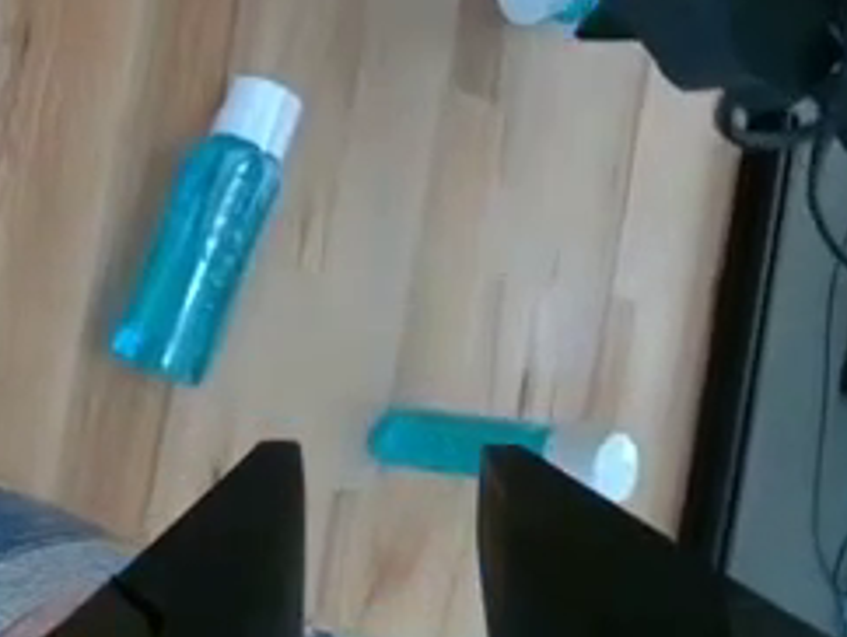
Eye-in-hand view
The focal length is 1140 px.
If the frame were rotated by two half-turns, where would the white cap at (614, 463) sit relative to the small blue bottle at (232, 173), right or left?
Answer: Right.
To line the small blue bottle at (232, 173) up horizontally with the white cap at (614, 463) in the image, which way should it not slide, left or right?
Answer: Left.
